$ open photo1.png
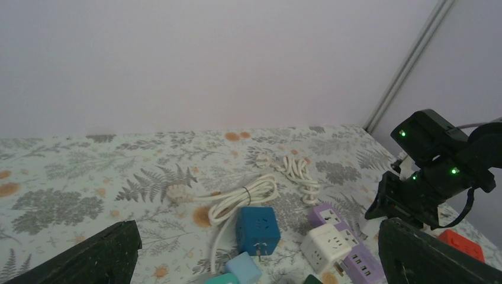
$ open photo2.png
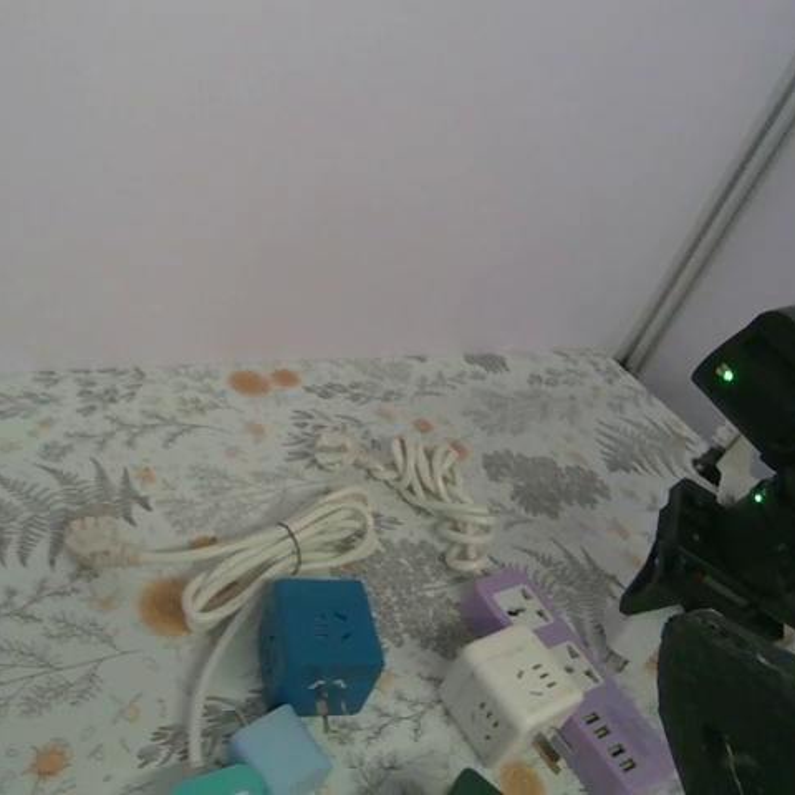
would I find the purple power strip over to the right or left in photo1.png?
Right
